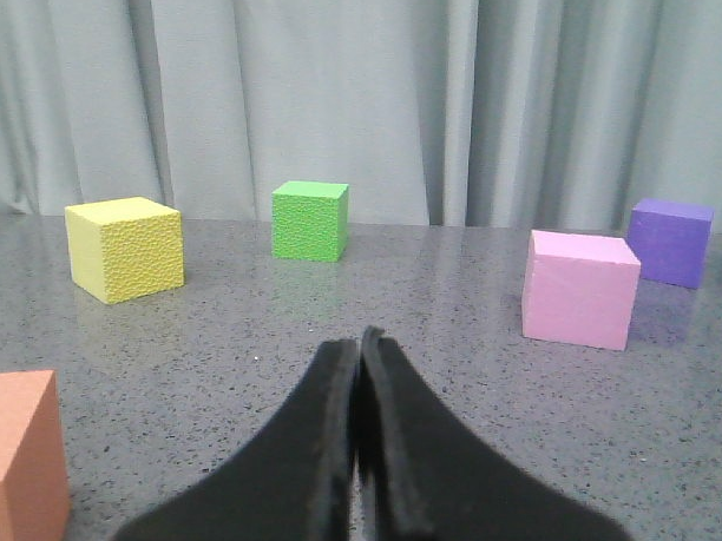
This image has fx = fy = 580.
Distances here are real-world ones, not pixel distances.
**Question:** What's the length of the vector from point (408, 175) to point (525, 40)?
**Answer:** The straight-line distance between point (408, 175) and point (525, 40) is 18.7 cm.

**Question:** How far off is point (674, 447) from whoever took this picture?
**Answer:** The range from the camera to point (674, 447) is 28.5 cm.

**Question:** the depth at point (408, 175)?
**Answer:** The range from the camera to point (408, 175) is 64.0 cm.

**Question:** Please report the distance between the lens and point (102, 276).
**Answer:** Relative to the camera, point (102, 276) sits at a depth of 40.7 cm.

